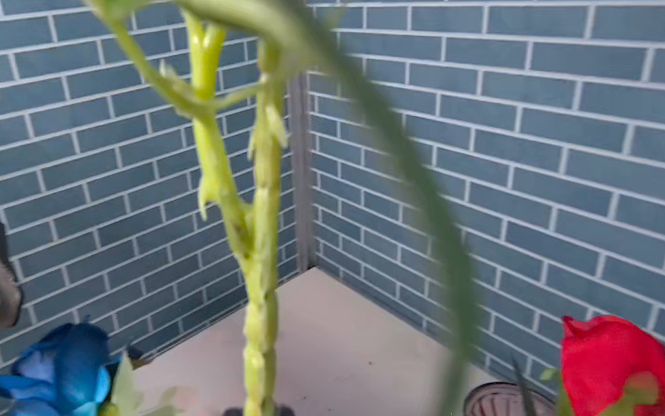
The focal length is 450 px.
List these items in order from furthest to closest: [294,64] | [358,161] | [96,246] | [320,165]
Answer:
[320,165] → [358,161] → [96,246] → [294,64]

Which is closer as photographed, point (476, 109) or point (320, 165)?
point (476, 109)

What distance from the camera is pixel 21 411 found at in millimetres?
195

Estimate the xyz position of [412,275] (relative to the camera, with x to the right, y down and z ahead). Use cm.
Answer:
(14.1, 11.7, 92.2)

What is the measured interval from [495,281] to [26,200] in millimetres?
748

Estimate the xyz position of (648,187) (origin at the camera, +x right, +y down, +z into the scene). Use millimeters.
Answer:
(363, -28, 613)

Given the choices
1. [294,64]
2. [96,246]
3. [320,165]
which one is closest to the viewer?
[294,64]

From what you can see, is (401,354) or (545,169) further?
(401,354)

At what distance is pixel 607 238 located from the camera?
2.179 feet

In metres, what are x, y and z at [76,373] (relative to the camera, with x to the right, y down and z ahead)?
(-0.125, 0.075, 0.209)

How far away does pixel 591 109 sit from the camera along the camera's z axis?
0.619 meters

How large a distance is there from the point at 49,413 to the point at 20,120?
21.71 inches

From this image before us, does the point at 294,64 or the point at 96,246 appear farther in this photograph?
the point at 96,246

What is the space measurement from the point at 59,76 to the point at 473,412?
66.7 centimetres

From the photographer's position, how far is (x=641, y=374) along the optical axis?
9.55 inches

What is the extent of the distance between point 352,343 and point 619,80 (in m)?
0.561

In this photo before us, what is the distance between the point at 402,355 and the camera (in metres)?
0.863

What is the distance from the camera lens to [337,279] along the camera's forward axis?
1096 mm

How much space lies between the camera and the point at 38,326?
70.3 cm

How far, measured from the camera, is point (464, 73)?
2.338ft

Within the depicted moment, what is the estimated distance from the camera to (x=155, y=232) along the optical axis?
32.14 inches

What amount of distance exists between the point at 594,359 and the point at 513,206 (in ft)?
1.649

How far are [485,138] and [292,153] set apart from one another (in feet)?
1.360
